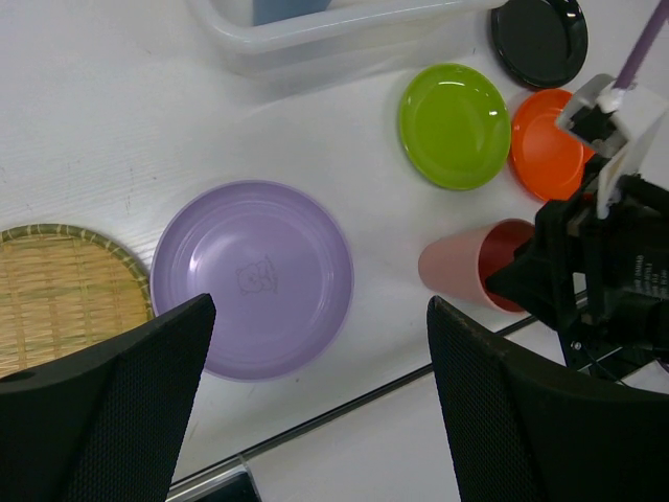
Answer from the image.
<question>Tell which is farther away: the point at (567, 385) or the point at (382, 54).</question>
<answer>the point at (382, 54)</answer>
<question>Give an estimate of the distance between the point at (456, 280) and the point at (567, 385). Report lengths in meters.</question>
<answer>0.337 meters</answer>
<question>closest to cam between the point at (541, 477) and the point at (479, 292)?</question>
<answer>the point at (541, 477)</answer>
